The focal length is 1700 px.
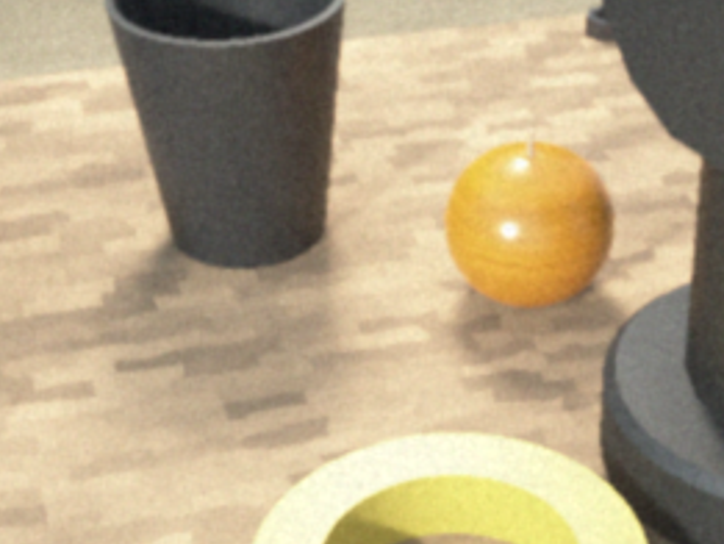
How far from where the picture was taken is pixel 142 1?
0.651m

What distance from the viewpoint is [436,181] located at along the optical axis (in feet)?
2.317

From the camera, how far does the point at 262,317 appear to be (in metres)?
0.632

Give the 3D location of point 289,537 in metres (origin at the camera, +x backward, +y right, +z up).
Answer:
(-0.499, -0.020, -0.077)

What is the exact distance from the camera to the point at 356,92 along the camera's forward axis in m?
0.773

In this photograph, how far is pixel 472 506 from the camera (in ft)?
1.720

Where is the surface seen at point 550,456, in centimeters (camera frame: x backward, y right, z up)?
(-52.3, 5.8, -5.7)

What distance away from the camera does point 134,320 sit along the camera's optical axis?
634mm

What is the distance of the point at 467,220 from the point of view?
0.604 meters

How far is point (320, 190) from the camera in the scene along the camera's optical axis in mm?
656

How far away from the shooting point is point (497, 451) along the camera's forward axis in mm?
526
